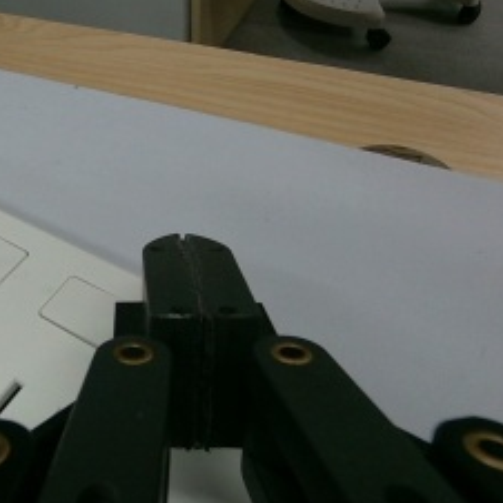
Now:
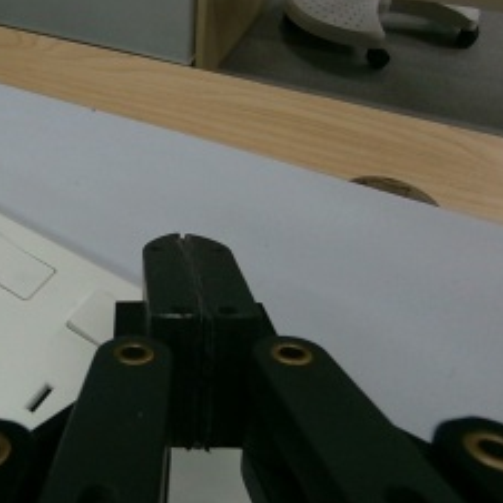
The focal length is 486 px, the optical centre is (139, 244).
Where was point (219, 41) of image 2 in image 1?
[215, 29]
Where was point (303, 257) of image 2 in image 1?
[308, 231]
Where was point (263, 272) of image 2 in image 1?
[264, 249]
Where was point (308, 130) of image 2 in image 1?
[308, 100]
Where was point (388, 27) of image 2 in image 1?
[387, 7]
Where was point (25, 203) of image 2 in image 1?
[3, 186]
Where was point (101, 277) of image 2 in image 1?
[80, 259]
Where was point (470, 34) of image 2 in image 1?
[472, 10]
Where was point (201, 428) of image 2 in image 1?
on the gripper
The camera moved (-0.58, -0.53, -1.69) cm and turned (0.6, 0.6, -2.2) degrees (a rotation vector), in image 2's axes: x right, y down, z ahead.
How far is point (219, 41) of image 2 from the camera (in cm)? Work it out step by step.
Match in image 1: (215, 29)
Lens distortion: small
Corrected for the turn = (215, 29) rotated by (-0.6, -0.6, 2.2) degrees = (218, 38)
Parallax in y = 38 - 41 = -3 px, too small to triangulate
Depth ≈ 143.1 cm
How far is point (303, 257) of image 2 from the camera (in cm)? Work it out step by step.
Match in image 1: (308, 231)
Lens distortion: small
Corrected for the turn = (308, 231) rotated by (-0.6, -0.6, 2.2) degrees = (303, 243)
Parallax in y = 243 - 257 = -14 px
Pixels from centre = 243 - 244 = -1 px
Depth = (focal length · move down - pixels from centre · move ahead) / parallax = (486 · (-0.53) - (-1) · (-1.69)) / (-14) = (-257.58 - 1.69) / (-14) = -259.27 / (-14) = 18.5 cm
